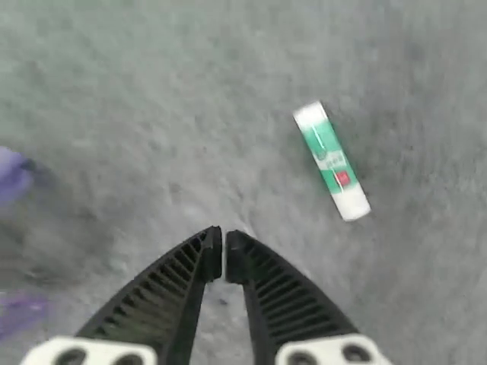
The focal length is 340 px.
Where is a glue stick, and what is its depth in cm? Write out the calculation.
Pixel: (348, 197)
Edges: (306, 106), (359, 218)
Apparent span = √((359 − 306)² + (218 − 106)²) = 124 px
Real span ≈ 8.5 cm
Distance = focal length × real span ÷ apparent span = 340 × 8.5 ÷ 124 = 23.3 cm
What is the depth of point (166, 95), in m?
0.240
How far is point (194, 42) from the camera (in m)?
0.244
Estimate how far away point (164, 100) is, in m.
0.240
